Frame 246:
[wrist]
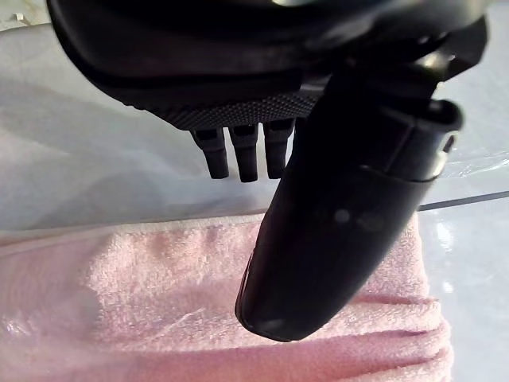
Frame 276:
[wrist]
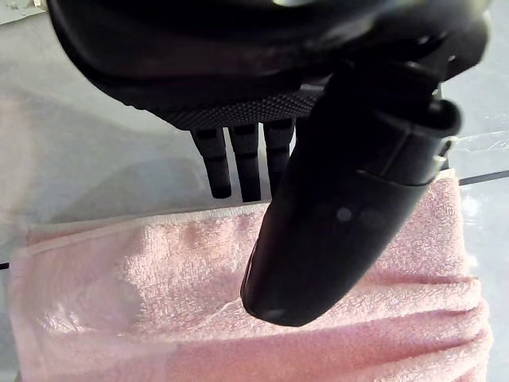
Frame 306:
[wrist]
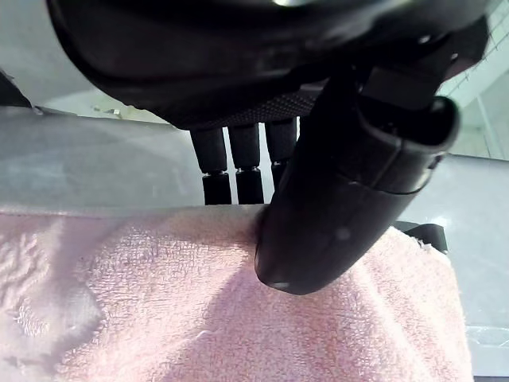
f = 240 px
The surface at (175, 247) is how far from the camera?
around 8.9 cm
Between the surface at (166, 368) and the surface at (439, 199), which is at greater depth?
the surface at (439, 199)
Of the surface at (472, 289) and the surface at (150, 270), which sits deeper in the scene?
the surface at (472, 289)
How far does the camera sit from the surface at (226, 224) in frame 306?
around 9.4 cm
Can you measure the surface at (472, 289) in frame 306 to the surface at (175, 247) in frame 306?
around 30.1 cm
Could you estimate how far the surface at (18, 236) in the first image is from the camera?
around 15.8 cm
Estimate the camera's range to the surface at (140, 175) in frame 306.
around 23.9 cm
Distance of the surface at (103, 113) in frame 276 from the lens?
around 21.3 cm
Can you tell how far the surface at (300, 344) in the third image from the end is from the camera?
around 15.4 cm
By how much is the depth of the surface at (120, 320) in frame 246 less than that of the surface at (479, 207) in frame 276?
8.7 cm
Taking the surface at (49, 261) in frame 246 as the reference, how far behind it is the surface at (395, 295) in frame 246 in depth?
around 2.9 cm
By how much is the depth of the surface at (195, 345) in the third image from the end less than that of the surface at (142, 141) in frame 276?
6.2 cm
